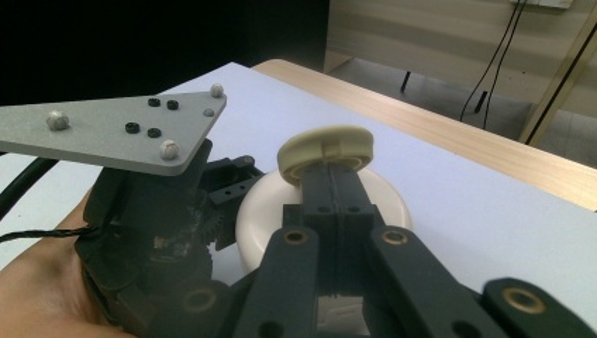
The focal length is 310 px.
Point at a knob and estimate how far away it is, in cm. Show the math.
Pixel: (325, 151)
Edge pixels: (278, 165), (372, 140)
Apparent size = √((372 − 278)² + (165 − 140)²) = 97 px
Actual size ≈ 3.6 cm
Distance from the camera = focal length × actual size / apparent size = 310 × 3.6 / 97 = 11.5 cm
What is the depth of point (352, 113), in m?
0.402
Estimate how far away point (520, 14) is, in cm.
107.0
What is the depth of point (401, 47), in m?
1.397
